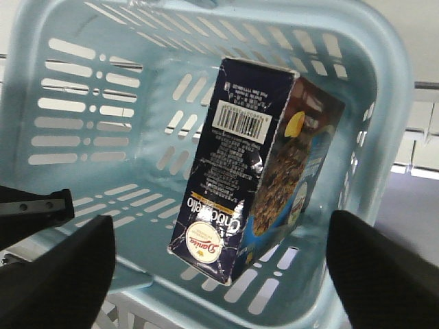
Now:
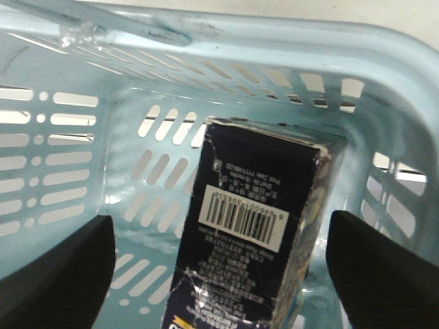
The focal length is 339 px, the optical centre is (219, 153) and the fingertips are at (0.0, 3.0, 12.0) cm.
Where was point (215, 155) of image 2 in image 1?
[226, 79]
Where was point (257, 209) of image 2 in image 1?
[251, 115]
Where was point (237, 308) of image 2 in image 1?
[234, 182]
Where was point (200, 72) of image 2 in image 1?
[224, 38]
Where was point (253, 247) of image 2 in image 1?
[247, 141]
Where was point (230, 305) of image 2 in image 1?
[229, 180]
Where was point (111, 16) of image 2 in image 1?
out of view
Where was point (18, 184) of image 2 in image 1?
[78, 124]
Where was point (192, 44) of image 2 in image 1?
[217, 7]
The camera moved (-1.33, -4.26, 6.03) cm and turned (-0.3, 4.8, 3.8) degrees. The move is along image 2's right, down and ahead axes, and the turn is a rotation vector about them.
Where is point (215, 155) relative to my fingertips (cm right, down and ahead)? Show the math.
Same point in image 1: (226, 79)
Lens distortion: small
Corrected for the turn = (226, 79) rotated by (0.3, -4.8, -3.8) degrees = (193, 78)
Parallax in y = 78 - 155 = -77 px
Pixels from centre = 78 - 153 = -75 px
Depth = (focal length * move down - pixels from centre * move ahead) / parallax = (339 * (-4.26) - (-75) * 6.03) / (-77) = (-1444.14 - (-452.25)) / (-77) = -991.89 / (-77) = 12.9 cm
Right of the camera = (x - centre x) * depth / focal length = (215 - 219) * 12.9 / 339 = -0.2 cm
Down from the camera = (y - centre y) * depth / focal length = (155 - 153) * 12.9 / 339 = 0.1 cm
From the fingertips = (right, down, depth) - fingertips = (-0.2, 0.1, 12.9) - (0.0, 3.0, 12.0) = (-0.2, -2.9, 0.9) cm
Between the fingers? no
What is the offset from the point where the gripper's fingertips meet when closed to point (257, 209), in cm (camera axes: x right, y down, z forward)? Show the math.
Same point in image 1: (251, 115)
Lens distortion: small
Corrected for the turn = (251, 115) rotated by (0.3, -4.8, -3.8) degrees = (220, 112)
Parallax in y = 112 - 209 = -97 px
Pixels from centre = 112 - 153 = -41 px
Depth = (focal length * move down - pixels from centre * move ahead) / parallax = (339 * (-4.26) - (-41) * 6.03) / (-97) = (-1444.14 - (-247.23)) / (-97) = -1196.91 / (-97) = 12.3 cm
Right of the camera = (x - centre x) * depth / focal length = (257 - 219) * 12.3 / 339 = 1.4 cm
Down from the camera = (y - centre y) * depth / focal length = (209 - 153) * 12.3 / 339 = 2.0 cm
From the fingertips = (right, down, depth) - fingertips = (1.4, 2.0, 12.3) - (0.0, 3.0, 12.0) = (1.4, -1.0, 0.3) cm
Between the fingers? maybe
